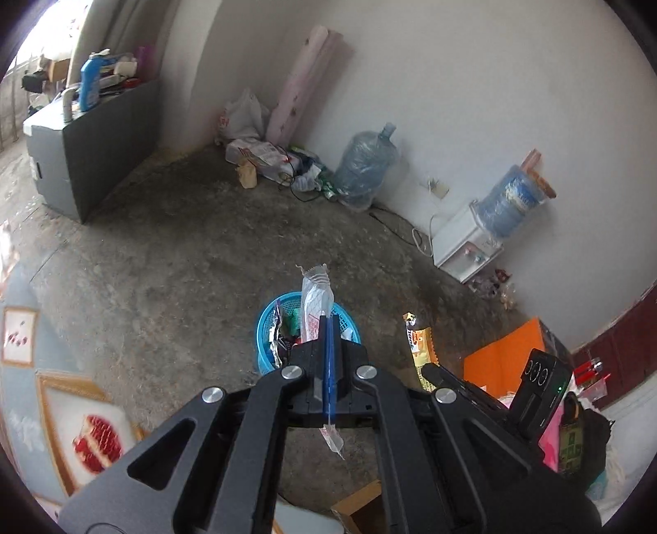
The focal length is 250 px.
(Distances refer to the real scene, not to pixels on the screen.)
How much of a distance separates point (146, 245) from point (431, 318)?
1.229 meters

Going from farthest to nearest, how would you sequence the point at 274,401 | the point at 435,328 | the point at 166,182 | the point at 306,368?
the point at 435,328 > the point at 166,182 > the point at 306,368 > the point at 274,401

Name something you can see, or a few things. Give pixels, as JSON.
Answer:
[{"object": "grey cabinet", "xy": [82, 156]}, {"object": "blue mesh basket", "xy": [266, 329]}, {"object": "clear plastic wrapper", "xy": [315, 296]}, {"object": "water jug", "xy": [366, 164]}, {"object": "water dispenser", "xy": [464, 247]}, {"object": "yellow wrapper", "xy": [419, 345]}]

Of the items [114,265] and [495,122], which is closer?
[114,265]

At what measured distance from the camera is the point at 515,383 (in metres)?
0.658

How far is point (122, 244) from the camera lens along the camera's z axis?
65.3 cm

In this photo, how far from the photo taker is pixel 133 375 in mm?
469

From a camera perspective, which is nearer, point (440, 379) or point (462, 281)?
point (440, 379)

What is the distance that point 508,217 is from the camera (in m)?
1.078

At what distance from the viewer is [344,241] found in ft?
3.804

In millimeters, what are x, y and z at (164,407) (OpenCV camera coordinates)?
(-428, 372, 467)

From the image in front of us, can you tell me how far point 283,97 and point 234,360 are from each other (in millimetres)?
1252

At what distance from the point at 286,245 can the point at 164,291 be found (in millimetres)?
503

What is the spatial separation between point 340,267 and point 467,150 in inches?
39.81

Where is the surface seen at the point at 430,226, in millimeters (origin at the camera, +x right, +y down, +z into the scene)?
(664, -247, 1567)

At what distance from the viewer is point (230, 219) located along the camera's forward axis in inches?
37.10

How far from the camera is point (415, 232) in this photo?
5.067 ft

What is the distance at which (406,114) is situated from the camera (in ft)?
3.870
